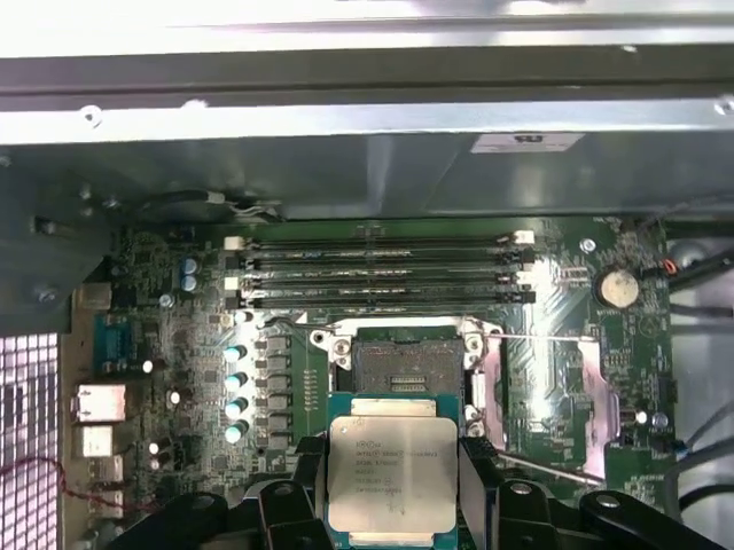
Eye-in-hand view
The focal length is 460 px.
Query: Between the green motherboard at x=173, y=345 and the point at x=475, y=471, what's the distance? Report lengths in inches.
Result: 7.2 inches
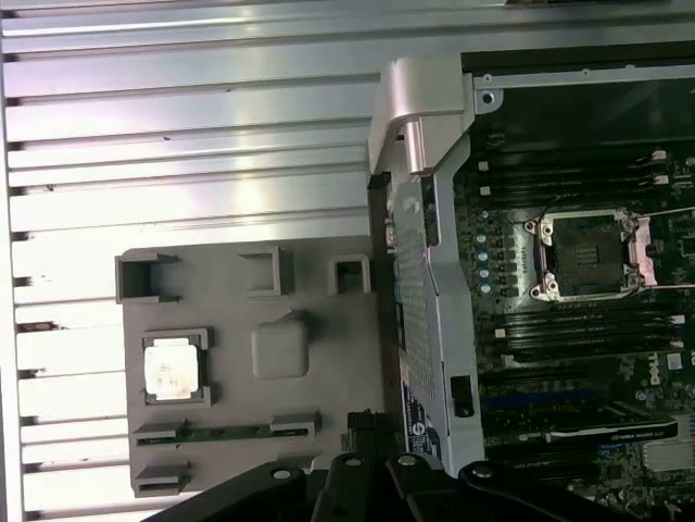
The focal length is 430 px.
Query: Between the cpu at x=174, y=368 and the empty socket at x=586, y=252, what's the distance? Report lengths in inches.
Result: 14.0 inches
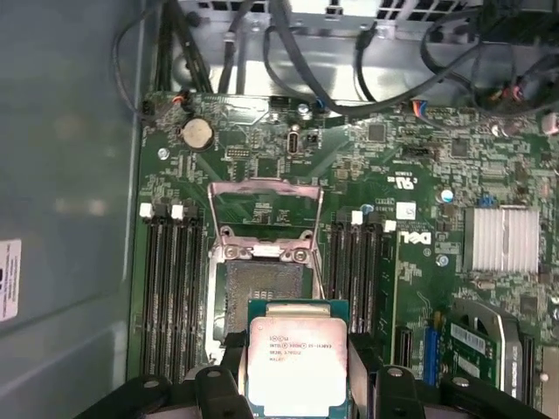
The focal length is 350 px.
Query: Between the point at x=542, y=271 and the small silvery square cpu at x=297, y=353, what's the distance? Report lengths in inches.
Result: 7.8 inches
